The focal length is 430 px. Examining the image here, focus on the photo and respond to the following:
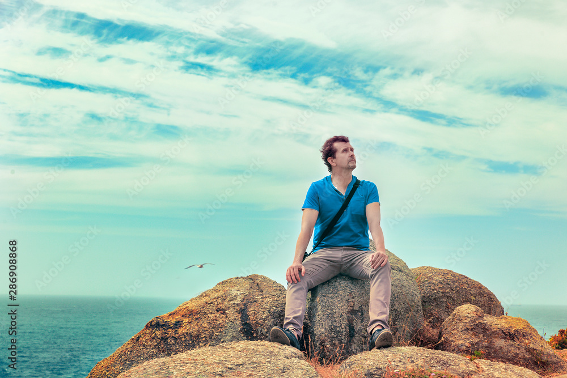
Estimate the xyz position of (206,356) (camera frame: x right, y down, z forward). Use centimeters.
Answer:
(-109, 237, 612)

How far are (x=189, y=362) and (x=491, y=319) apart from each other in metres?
5.65

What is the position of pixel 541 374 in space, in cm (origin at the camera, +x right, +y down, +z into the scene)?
(448, 323, 750)

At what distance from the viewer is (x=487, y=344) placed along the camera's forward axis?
772 cm

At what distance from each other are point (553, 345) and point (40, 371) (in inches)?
2852

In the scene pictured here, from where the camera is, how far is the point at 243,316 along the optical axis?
7.79m

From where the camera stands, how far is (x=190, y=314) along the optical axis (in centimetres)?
798

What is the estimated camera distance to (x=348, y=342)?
7230 mm

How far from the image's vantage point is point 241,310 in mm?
7898

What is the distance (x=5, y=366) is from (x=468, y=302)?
267 ft

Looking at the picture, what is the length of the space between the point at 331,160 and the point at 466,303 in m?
4.51

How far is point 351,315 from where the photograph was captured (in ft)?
24.0

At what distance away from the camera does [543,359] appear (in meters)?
7.67

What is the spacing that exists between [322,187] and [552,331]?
836 cm

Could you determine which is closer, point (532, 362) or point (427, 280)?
point (532, 362)

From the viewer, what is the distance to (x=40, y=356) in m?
78.2

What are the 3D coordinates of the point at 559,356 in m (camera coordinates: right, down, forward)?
(5.71, 3.47, 8.91)

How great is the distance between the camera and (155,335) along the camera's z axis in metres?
7.70

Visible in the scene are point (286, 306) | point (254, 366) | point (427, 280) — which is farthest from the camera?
point (427, 280)

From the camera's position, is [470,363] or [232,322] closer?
[470,363]

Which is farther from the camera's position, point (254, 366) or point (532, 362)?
point (532, 362)

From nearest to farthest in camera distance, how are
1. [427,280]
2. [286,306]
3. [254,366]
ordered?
[254,366]
[286,306]
[427,280]

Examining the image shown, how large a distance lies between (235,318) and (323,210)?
2514mm
